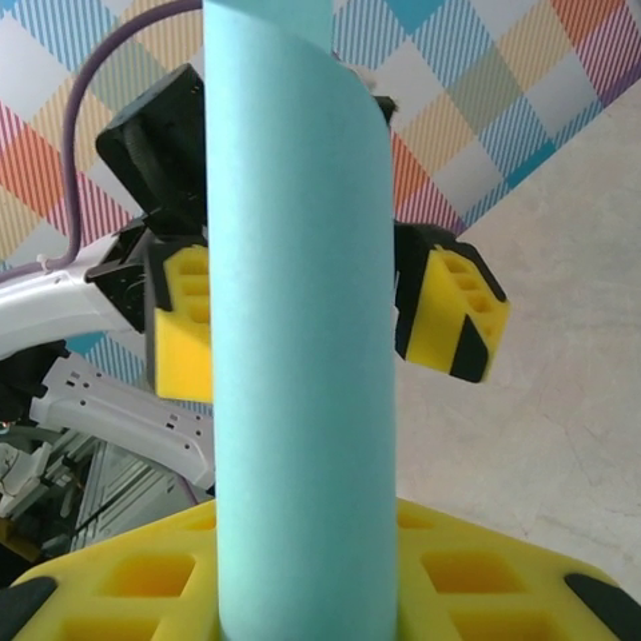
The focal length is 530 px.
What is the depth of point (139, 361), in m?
0.804
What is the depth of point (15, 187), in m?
0.702
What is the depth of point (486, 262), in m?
0.695
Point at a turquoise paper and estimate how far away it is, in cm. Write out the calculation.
Location: (297, 132)
Opposite edges: (212, 322), (390, 318)
Apparent size = √((390 - 212)² + (322 - 318)²) = 178 px
True size ≈ 2.0 cm
Depth = focal length · true size / apparent size = 530 · 2.0 / 178 = 6.0 cm
